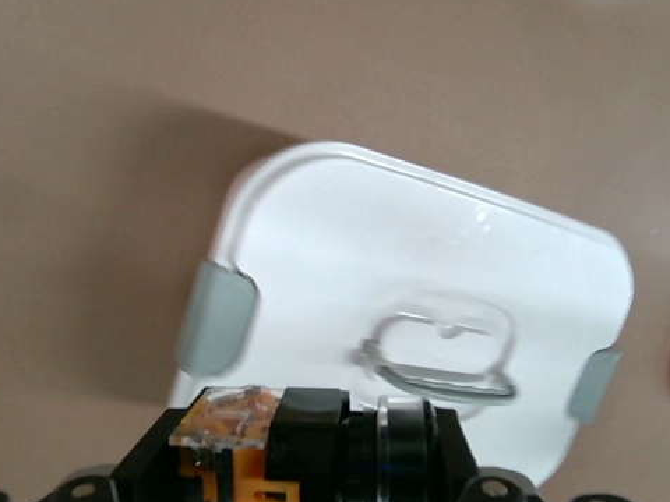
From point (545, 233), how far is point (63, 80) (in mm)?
356

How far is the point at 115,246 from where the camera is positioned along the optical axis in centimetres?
42.6

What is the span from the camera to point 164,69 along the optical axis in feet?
1.318

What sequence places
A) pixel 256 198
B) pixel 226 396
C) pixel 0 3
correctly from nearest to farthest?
pixel 226 396, pixel 256 198, pixel 0 3

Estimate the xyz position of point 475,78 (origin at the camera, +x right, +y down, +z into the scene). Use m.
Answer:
(0.129, -0.158, 0.492)

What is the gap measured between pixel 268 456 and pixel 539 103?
0.490 meters

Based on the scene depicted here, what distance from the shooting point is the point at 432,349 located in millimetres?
373

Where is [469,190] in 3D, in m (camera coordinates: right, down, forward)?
(0.087, -0.039, 0.348)

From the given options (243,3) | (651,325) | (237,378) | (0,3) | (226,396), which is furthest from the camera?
(651,325)

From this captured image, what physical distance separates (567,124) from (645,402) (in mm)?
416

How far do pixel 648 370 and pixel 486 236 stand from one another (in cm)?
49.0

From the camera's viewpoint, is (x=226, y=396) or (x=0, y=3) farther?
(x=0, y=3)

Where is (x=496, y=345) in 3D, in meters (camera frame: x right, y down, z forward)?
(0.117, 0.069, 0.393)

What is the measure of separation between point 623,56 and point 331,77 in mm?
318

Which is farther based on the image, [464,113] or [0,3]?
[464,113]

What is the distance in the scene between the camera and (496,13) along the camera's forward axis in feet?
1.576

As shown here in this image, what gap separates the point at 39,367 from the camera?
433 millimetres

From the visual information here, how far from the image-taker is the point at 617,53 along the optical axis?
540 millimetres

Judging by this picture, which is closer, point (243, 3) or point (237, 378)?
point (237, 378)

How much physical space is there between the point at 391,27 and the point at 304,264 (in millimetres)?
246

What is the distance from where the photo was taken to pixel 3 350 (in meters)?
0.420

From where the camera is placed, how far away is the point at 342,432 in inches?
5.29

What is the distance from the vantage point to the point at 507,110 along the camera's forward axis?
0.514 meters
